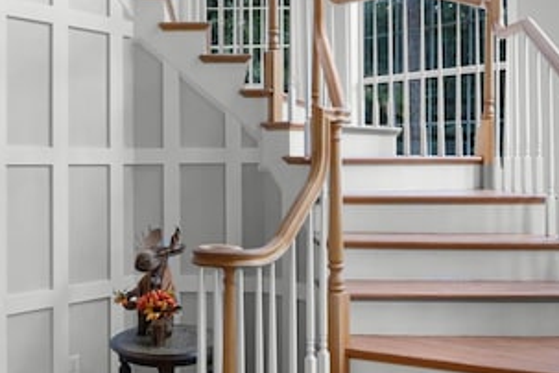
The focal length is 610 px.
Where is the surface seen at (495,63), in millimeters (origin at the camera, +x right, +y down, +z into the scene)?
(1305, -767, 3975)

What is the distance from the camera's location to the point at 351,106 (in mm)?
5479

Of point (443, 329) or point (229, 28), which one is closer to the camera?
point (443, 329)

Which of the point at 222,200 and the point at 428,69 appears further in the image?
the point at 428,69

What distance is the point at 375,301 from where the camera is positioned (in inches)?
107

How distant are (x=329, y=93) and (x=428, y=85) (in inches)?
100

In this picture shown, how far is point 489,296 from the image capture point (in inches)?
108

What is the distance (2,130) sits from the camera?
272cm

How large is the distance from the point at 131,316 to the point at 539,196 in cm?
225

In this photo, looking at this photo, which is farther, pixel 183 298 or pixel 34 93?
pixel 183 298

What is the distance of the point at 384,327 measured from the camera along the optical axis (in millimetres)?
2750

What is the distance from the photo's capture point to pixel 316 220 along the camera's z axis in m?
2.79

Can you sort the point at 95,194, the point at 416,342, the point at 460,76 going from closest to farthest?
the point at 416,342 → the point at 95,194 → the point at 460,76

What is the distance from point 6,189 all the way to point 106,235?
65 centimetres

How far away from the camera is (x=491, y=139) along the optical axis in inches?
155

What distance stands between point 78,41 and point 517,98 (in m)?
2.41

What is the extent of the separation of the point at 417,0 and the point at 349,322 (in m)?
3.35

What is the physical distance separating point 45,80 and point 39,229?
75cm

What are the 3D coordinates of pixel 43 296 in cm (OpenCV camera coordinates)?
(-118, 55, 294)

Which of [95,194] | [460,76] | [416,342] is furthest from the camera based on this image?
[460,76]

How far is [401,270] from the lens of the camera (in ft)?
9.87

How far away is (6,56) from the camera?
8.96 ft

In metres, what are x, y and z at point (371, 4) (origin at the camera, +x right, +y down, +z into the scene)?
(0.77, -1.57, 5.36)
